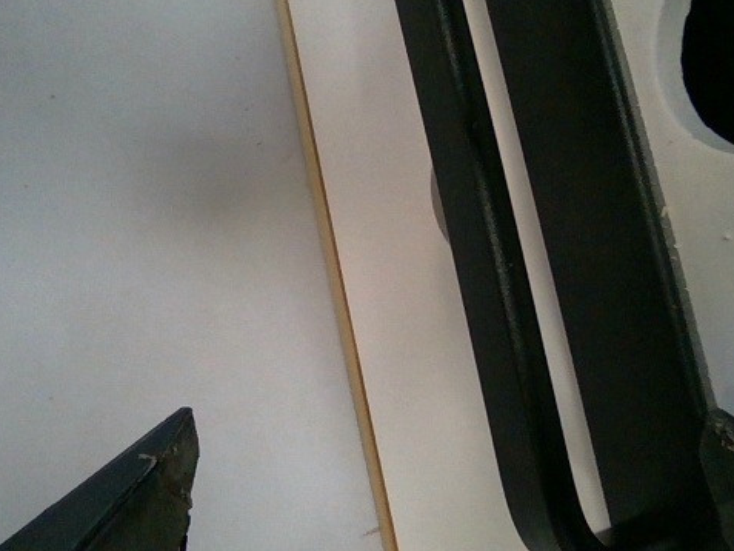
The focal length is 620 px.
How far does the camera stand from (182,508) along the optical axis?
0.09 metres

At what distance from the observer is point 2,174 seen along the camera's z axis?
0.23m

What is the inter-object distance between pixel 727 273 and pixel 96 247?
212 millimetres

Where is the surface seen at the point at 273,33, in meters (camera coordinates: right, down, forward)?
(-0.043, -0.112, 0.287)

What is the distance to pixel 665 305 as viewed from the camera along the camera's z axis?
109mm

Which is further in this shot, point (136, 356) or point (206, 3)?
point (206, 3)

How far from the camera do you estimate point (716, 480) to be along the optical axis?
0.09 meters

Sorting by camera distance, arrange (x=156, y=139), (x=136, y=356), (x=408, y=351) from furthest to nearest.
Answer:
(x=156, y=139), (x=136, y=356), (x=408, y=351)

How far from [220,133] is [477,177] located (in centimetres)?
18.5

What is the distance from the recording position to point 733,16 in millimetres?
104

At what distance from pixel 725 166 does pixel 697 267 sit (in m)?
0.02

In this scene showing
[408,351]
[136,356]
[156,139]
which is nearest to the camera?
[408,351]

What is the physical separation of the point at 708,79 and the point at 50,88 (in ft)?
0.75

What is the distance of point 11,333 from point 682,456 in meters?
0.21

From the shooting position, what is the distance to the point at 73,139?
0.789 ft

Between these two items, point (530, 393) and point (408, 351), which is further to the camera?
point (408, 351)

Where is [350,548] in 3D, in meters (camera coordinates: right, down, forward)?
(-0.007, 0.114, 0.252)

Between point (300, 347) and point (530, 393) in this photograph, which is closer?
point (530, 393)

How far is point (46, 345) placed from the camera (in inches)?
8.74

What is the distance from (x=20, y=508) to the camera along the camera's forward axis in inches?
8.21

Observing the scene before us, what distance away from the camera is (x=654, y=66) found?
0.364ft

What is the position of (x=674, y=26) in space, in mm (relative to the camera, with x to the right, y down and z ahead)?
(56, -45, 109)

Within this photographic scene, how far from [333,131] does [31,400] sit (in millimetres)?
149
